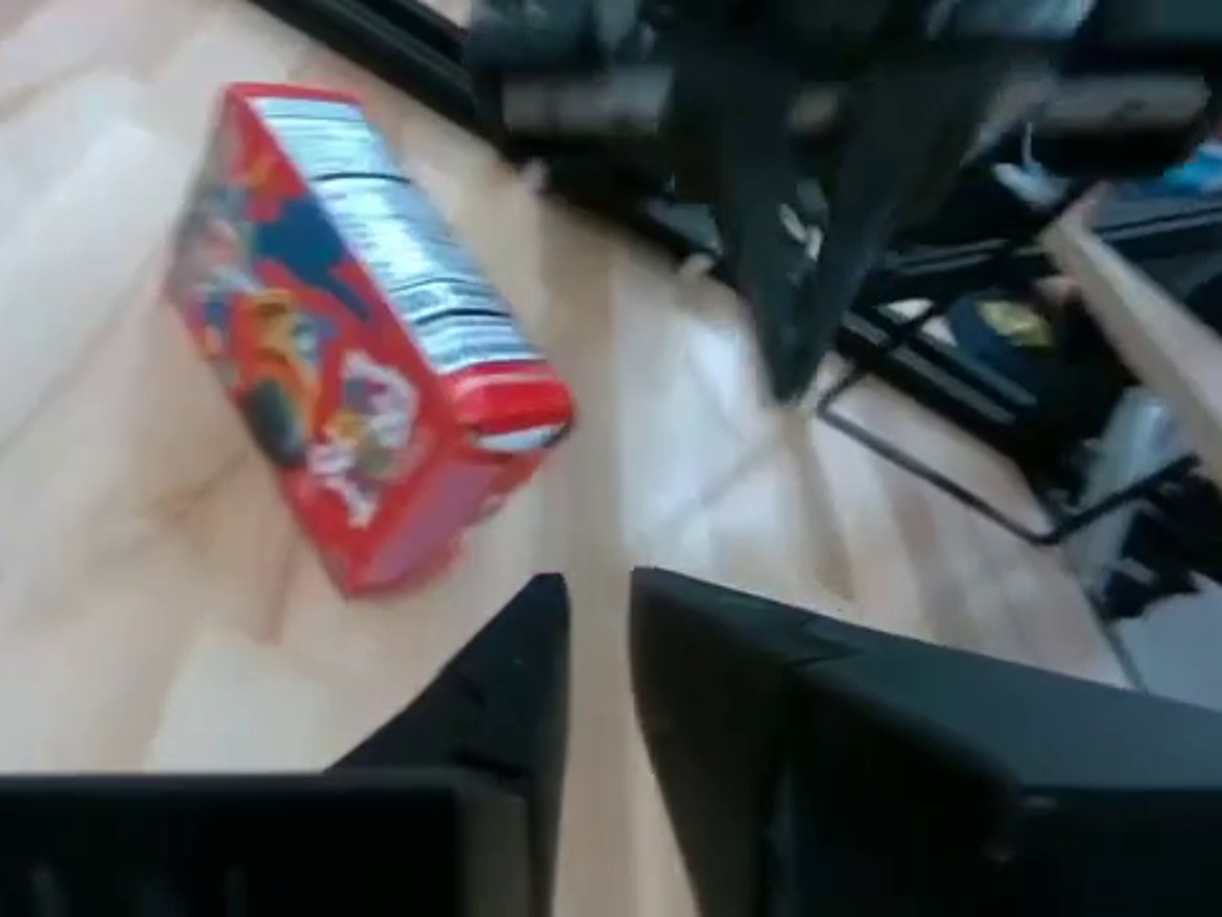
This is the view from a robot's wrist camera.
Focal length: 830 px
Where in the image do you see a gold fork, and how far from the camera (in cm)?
I don't see the gold fork anywhere in the frame.
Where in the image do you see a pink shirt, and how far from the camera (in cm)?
I'd need a view that shows the pink shirt, and this one doesn't.
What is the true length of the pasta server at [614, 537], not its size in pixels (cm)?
I can't tell, because I don't see any pasta server.
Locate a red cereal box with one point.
[355, 301]
